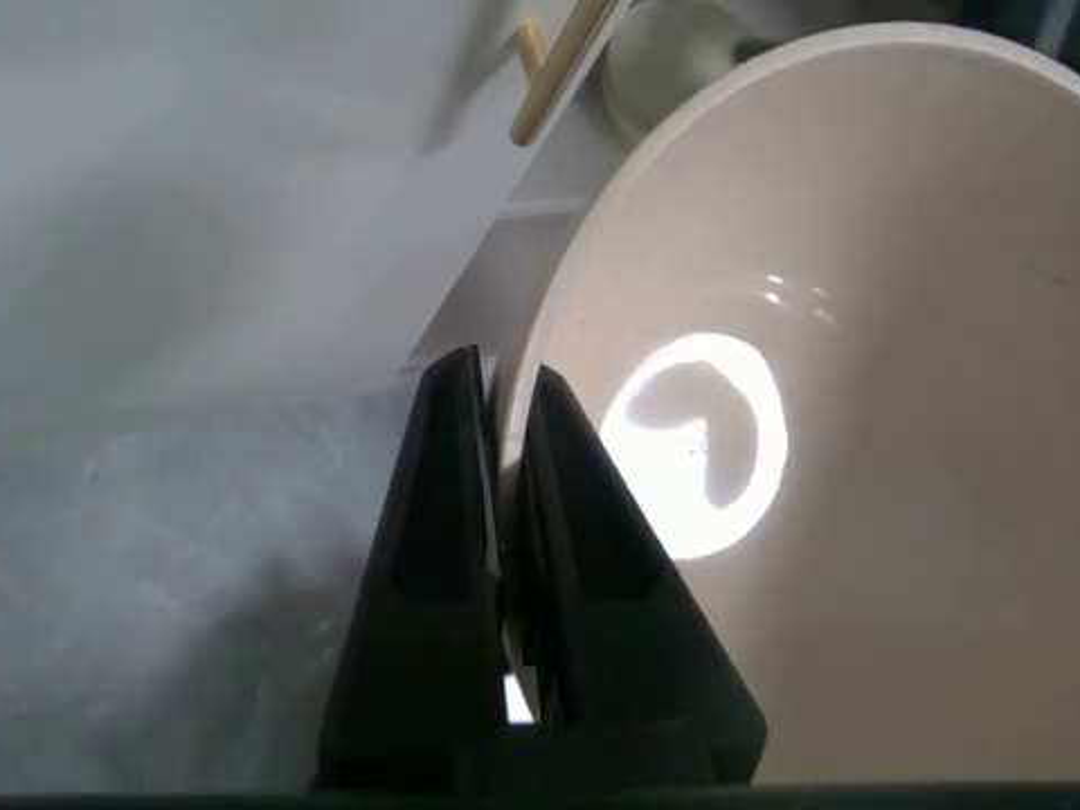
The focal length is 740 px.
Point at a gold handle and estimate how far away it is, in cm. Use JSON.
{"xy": [554, 66], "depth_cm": 25.9}
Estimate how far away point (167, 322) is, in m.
0.42
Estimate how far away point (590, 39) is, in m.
0.24
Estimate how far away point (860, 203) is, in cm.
14.6
